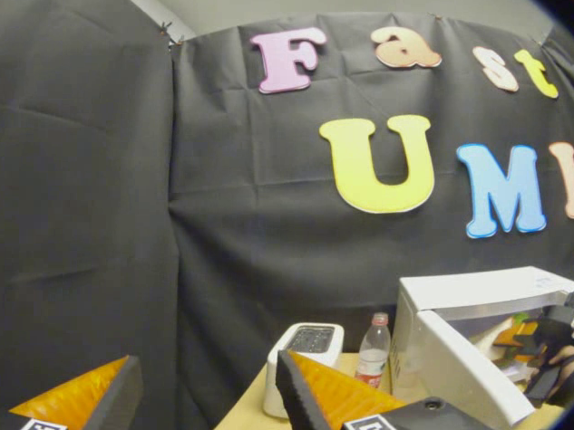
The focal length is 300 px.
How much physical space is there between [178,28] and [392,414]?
289.7cm

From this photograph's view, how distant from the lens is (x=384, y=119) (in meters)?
0.861

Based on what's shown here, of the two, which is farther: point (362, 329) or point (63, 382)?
point (362, 329)

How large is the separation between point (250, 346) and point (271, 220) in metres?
0.494

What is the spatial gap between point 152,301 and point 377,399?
0.796 metres

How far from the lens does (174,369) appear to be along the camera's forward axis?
0.768m

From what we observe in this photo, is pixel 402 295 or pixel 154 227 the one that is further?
pixel 154 227

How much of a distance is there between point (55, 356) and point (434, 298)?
31.46 inches

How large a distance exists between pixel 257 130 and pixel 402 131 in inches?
18.53

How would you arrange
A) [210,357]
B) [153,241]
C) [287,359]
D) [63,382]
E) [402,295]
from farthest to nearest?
[210,357]
[153,241]
[402,295]
[63,382]
[287,359]

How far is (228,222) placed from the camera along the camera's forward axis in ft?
2.885

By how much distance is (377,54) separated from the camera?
0.890 m

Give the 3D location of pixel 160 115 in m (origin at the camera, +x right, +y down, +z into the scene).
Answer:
(-0.417, -0.406, 0.888)

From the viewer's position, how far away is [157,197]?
2.707 feet

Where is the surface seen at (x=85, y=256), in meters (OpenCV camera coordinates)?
(-0.446, 0.106, 0.530)

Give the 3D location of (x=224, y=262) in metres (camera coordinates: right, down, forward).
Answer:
(-0.192, 0.167, 0.877)

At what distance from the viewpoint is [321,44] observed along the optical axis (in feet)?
3.115

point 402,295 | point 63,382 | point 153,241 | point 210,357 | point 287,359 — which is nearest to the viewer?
point 287,359

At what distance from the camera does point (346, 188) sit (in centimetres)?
84.0

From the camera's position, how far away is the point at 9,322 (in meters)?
0.310

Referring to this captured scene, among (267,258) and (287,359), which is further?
(267,258)

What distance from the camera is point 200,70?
1011mm

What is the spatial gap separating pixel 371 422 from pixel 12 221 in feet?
2.011
